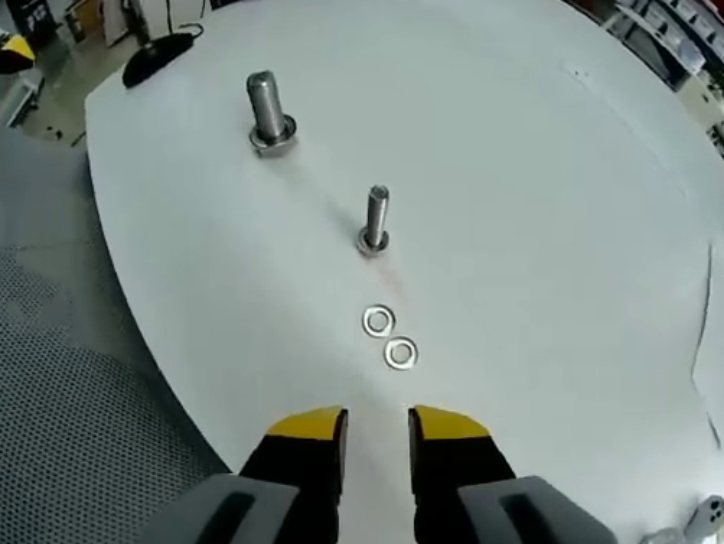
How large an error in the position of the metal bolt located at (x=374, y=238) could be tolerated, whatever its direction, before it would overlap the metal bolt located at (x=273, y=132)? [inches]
Approximately 3.3 inches
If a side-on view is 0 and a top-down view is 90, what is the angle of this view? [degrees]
Approximately 71°
